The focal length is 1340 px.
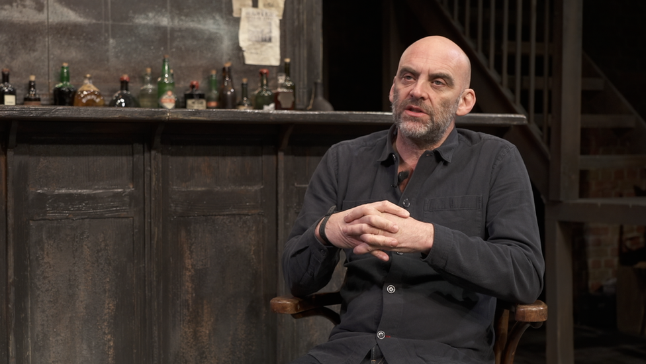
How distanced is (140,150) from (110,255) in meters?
0.46

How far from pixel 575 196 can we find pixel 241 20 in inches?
83.6

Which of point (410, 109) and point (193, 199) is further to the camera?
point (193, 199)

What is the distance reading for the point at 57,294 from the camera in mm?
5348

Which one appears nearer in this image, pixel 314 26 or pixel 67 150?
pixel 67 150

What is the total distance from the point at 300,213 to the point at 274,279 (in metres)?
2.16

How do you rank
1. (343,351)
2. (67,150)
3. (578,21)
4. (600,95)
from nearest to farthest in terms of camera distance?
1. (343,351)
2. (67,150)
3. (578,21)
4. (600,95)

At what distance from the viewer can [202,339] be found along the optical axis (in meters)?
5.86

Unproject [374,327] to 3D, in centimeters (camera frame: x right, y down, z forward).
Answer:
(14, 40, 365)

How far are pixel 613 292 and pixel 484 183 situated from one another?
24.1 feet

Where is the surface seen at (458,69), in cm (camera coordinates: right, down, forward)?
(40, -33, 391)

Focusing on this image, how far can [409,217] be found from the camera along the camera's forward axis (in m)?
3.31

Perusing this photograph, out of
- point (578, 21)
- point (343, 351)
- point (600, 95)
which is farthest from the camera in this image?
point (600, 95)

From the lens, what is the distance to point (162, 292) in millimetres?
5711

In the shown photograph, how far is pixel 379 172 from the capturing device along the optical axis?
3.94 meters

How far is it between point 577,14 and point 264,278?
257cm

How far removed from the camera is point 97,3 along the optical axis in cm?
685

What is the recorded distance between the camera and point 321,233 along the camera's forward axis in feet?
11.6

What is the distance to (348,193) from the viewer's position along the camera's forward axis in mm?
3969

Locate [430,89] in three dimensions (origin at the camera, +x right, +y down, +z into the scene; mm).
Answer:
(312, -269, 3883)

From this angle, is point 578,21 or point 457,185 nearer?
point 457,185

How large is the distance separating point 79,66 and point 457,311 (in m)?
3.73

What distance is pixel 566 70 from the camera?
743cm
